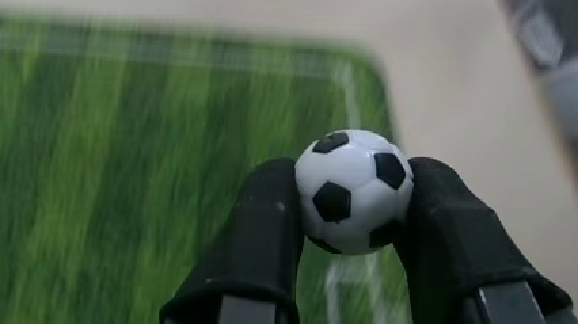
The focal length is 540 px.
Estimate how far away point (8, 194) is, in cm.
12.9
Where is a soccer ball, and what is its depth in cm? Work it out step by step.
Pixel: (352, 190)
Edges: (354, 130), (354, 254)
Apparent span = 254 - 130 = 124 px
True span: about 2.1 cm
Distance = focal length * true span / apparent span = 540 * 2.1 / 124 = 9.1 cm
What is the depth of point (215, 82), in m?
0.159
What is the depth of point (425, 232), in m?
0.078
